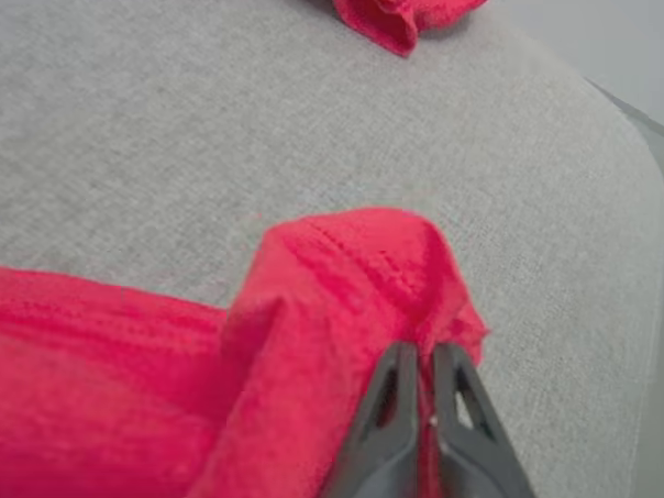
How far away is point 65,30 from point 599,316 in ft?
0.78

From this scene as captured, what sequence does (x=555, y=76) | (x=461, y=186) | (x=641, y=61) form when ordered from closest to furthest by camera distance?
(x=461, y=186), (x=555, y=76), (x=641, y=61)

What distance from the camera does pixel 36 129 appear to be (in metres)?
0.18

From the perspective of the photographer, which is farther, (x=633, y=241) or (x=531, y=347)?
(x=633, y=241)

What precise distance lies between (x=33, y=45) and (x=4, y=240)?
0.270 ft

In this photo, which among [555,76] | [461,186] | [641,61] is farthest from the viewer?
[641,61]

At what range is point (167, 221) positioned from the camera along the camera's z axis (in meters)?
0.18

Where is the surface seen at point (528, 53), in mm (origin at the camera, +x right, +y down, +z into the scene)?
(130, -131, 355)

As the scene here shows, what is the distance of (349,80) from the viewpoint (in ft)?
0.83

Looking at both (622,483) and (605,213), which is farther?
(605,213)

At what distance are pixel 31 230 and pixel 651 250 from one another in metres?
0.28

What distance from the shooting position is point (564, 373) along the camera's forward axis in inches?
7.99

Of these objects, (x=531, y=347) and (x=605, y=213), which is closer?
(x=531, y=347)

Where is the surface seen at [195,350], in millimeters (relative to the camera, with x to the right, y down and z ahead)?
(-32, 24, 136)

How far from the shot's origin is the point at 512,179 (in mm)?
257

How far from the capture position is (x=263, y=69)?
0.774ft

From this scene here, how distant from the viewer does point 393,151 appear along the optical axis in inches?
9.22

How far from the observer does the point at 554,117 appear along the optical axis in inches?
12.29

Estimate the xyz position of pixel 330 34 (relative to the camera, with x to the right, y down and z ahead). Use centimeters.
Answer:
(0.0, -10.2, 27.2)

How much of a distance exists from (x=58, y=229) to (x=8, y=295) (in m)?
0.03

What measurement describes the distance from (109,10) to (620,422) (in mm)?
259

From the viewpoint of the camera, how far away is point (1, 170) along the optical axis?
169 millimetres

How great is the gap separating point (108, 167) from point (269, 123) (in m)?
0.06
